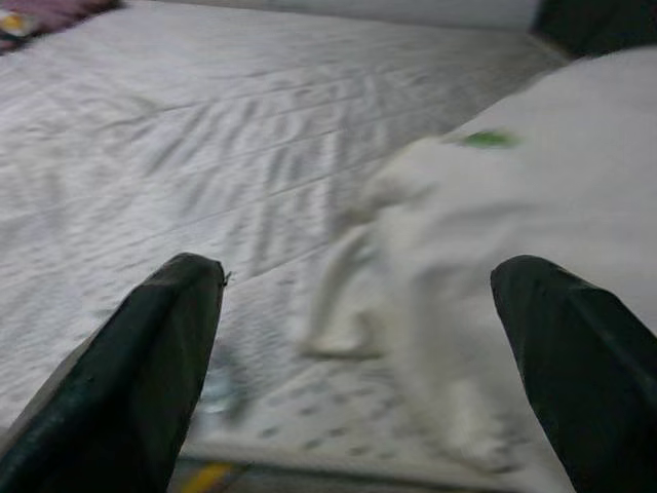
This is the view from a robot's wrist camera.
Is the surface at (x=59, y=305) or is the surface at (x=366, y=407) the farther one from the camera?
[a] the surface at (x=366, y=407)
[b] the surface at (x=59, y=305)
Answer:
[b] the surface at (x=59, y=305)
If I'm looking through this camera, how far away is the surface at (x=398, y=134)?
[a] 615 millimeters
[b] 403 millimeters
[c] 173 millimeters
[d] 264 millimeters
Answer:
[a] 615 millimeters
quick check: the surface at (x=370, y=426) or the surface at (x=189, y=358) closer to cam?
[a] the surface at (x=370, y=426)
[b] the surface at (x=189, y=358)
Answer:
[b] the surface at (x=189, y=358)
Checking: how far is the surface at (x=597, y=269) from my camera right now?
[a] 459 millimeters
[b] 214 millimeters
Answer:
[b] 214 millimeters
depth from camera for the surface at (x=390, y=457)
[a] 57 millimeters
[b] 118 millimeters
[c] 503 millimeters
[d] 244 millimeters
Answer:
[d] 244 millimeters
